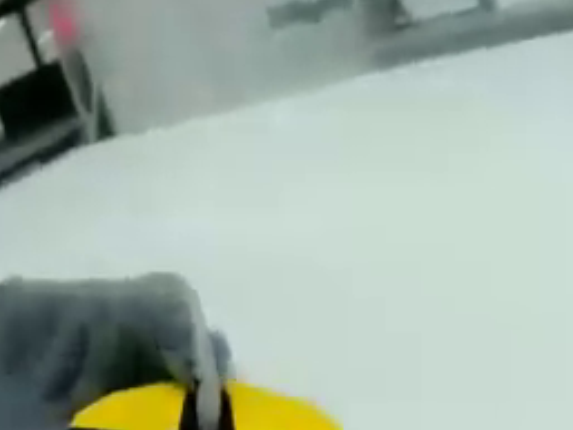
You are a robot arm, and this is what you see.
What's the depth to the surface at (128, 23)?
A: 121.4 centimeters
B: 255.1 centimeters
B
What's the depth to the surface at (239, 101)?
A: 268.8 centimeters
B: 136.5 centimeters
A
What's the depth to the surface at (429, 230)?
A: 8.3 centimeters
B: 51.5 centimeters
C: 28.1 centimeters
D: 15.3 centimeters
C
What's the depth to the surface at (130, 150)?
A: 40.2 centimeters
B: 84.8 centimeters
B
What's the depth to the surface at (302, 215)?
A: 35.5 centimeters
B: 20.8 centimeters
A
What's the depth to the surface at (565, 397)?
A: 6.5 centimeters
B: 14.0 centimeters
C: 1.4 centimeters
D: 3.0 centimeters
B
